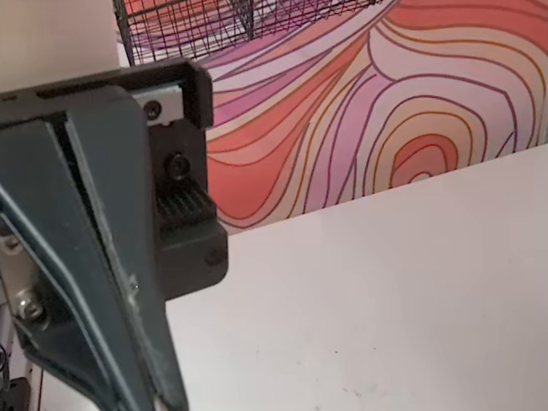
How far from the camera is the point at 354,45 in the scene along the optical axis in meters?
0.735

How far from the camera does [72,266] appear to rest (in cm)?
12.0

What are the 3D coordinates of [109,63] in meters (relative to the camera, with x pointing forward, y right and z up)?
(0.167, -0.051, 0.040)

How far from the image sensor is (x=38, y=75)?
0.156 meters

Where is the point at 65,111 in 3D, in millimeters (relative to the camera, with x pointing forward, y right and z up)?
(147, -58, 24)

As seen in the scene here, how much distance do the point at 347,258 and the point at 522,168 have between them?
0.885ft

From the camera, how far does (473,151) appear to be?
854 mm

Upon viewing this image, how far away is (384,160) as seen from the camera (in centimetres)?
83.0

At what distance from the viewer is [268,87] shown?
0.732 meters

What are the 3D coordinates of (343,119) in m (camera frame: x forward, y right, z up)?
(0.783, 0.084, 0.106)

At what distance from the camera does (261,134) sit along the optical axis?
0.763 meters

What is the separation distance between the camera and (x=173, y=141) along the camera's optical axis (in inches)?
7.47

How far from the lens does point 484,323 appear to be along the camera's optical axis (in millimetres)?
583
